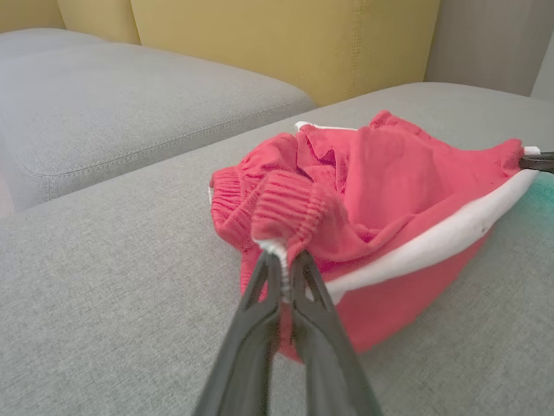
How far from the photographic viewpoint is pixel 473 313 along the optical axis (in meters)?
0.173

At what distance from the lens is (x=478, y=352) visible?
156 millimetres

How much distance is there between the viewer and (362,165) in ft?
0.607

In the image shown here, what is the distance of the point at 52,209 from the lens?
30.0 cm

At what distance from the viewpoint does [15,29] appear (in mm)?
2069

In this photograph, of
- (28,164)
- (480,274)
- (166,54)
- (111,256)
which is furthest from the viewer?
(166,54)

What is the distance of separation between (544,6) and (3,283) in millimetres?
1051

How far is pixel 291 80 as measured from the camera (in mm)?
802

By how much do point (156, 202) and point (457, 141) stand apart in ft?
1.020

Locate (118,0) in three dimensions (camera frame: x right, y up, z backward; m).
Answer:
(-0.638, 0.836, -1.386)

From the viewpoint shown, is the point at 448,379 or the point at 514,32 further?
the point at 514,32

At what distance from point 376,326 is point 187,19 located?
1.175m

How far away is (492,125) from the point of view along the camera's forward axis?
1.295 feet

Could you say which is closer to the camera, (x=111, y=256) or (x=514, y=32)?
(x=111, y=256)

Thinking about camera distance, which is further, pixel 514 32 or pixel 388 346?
pixel 514 32

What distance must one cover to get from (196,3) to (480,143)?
0.951 meters

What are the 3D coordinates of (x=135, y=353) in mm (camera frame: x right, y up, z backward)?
(-71, -73, -161)

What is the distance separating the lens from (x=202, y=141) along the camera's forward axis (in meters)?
0.559

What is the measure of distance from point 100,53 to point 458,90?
103.4 centimetres

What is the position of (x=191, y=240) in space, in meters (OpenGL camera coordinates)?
(-0.059, -0.023, -0.231)

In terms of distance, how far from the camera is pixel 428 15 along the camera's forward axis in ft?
2.444

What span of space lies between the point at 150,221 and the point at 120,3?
1.499m

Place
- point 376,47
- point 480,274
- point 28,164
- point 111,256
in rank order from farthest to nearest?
point 376,47, point 28,164, point 111,256, point 480,274
